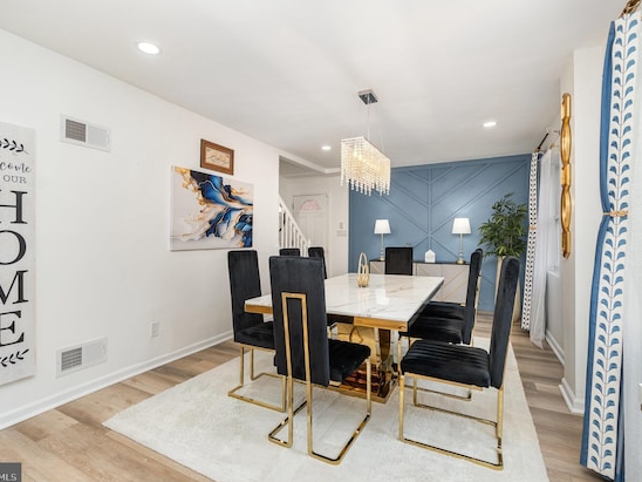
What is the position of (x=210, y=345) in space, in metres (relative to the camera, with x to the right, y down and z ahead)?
(-1.25, 1.18, 3.72)

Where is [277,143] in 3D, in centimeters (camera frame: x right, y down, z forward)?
(-63, -138, 467)

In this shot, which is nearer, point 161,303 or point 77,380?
point 77,380

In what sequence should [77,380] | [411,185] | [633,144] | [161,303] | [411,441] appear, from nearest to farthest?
[633,144], [411,441], [77,380], [161,303], [411,185]

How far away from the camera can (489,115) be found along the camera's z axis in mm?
3574

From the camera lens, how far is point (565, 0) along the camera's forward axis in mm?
1823

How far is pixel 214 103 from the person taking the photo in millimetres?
3249

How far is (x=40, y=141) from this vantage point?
2.27 m

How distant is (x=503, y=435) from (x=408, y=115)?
2960 millimetres

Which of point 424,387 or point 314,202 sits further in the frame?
point 314,202

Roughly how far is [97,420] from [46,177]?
67.1 inches

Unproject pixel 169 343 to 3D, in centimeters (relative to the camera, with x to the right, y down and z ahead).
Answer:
(-151, 101, 326)

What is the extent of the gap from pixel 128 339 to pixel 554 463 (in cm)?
315

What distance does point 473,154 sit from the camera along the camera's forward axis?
5.27 meters

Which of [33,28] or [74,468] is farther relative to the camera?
[33,28]

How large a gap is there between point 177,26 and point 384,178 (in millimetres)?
2267

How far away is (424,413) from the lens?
232 centimetres

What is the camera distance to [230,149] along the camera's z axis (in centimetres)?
398

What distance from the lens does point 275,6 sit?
1859mm

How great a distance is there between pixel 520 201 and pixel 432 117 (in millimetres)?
2662

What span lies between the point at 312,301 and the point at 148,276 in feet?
6.65

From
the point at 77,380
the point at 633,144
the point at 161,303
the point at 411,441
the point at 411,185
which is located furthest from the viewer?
the point at 411,185

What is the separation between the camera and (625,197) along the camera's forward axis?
1.60 metres
